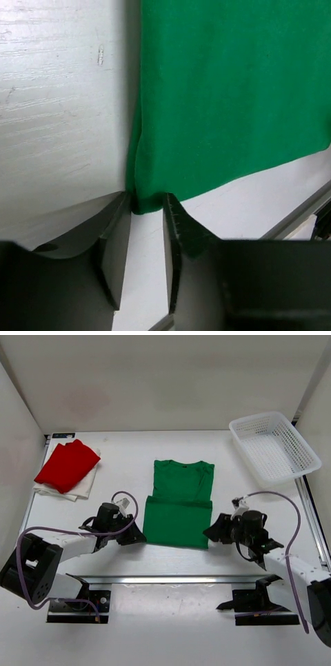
Is the green shirt at (236, 90) positioned to the left or right of the gripper in this frame? Answer: Easy: right.
What's the forward offset of the green shirt at (236, 90) from the fingertips along the tool axis, in cm? Answer: 6.9 cm from the fingertips.
